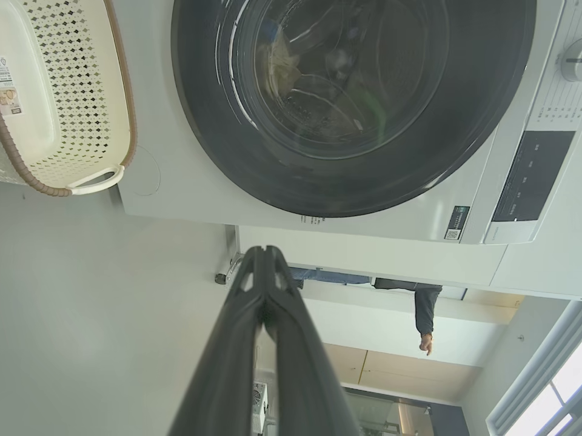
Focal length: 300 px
The estimated depth of the spot at (178,235) from the camera is 1.012 m.
Relative to the camera, the spot at (266,19) sits at a depth of 0.462 m.
Of the spot at (262,94) and the spot at (461,393), the one in front from the camera's view is the spot at (262,94).
The estimated depth of the spot at (447,90) from the camera is 0.448 m.
A string stretched from the spot at (26,327) to the spot at (262,94) would measure 0.571 m.
